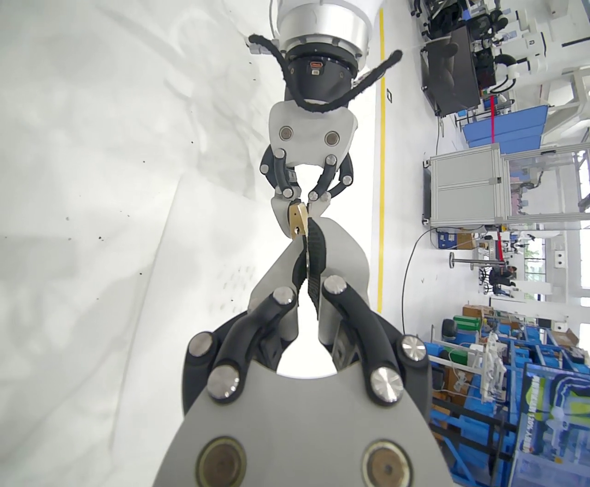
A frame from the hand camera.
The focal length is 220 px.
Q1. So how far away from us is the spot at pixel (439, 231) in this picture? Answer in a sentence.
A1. Seen from the camera, the spot at pixel (439, 231) lies at a depth of 332 centimeters.

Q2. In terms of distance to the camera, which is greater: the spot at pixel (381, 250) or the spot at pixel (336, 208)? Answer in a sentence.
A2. When the spot at pixel (381, 250) and the spot at pixel (336, 208) are compared by camera distance, the farther is the spot at pixel (381, 250).

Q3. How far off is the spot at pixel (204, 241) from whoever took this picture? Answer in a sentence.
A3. The picture puts the spot at pixel (204, 241) at a depth of 26 centimeters.

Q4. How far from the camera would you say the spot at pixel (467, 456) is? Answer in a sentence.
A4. The spot at pixel (467, 456) is at a depth of 183 centimeters.

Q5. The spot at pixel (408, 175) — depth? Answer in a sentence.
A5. The estimated depth of the spot at pixel (408, 175) from the camera is 262 centimeters.

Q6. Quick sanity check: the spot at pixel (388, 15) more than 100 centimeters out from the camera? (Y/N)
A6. Y

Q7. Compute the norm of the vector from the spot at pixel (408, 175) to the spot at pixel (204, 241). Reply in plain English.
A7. Straight-line distance, the spot at pixel (408, 175) to the spot at pixel (204, 241): 287 centimeters.

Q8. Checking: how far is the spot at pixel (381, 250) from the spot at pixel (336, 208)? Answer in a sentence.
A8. The distance from the spot at pixel (381, 250) to the spot at pixel (336, 208) is 180 centimeters.

